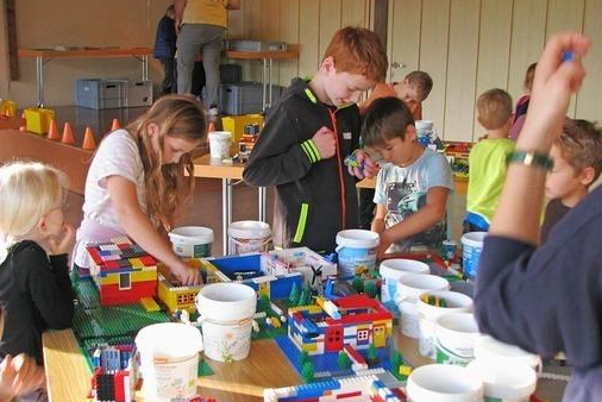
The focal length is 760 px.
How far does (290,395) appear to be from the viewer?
1.34 meters

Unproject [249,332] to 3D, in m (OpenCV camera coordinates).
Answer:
(-0.12, 0.30, 1.75)

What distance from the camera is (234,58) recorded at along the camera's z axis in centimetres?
1094

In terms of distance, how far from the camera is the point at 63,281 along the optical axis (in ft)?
6.56

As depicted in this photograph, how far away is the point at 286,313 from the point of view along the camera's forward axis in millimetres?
1974

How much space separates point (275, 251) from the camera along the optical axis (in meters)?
2.32

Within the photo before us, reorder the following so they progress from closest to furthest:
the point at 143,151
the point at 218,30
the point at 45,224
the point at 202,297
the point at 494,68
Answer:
the point at 202,297
the point at 45,224
the point at 143,151
the point at 494,68
the point at 218,30

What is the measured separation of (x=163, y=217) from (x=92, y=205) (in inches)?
9.6

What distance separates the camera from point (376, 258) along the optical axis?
2358mm

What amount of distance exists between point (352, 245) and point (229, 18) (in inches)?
371

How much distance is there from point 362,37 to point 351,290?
936 millimetres

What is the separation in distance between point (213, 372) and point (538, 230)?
0.89 m

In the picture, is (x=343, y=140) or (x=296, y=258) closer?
(x=296, y=258)

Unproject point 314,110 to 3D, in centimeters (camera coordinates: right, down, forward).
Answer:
(5, -33, 272)

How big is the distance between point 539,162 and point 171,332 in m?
0.91

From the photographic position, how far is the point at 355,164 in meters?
2.67

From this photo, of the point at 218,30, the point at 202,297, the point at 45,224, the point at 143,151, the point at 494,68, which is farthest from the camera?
the point at 218,30

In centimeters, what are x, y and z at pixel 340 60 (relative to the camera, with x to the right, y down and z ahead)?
(14, -48, 258)

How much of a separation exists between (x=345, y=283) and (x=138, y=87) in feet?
30.1

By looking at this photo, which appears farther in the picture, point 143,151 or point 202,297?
point 143,151

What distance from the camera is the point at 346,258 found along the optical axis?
2254 mm

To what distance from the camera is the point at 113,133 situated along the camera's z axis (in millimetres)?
2520

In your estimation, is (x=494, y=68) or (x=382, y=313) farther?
(x=494, y=68)
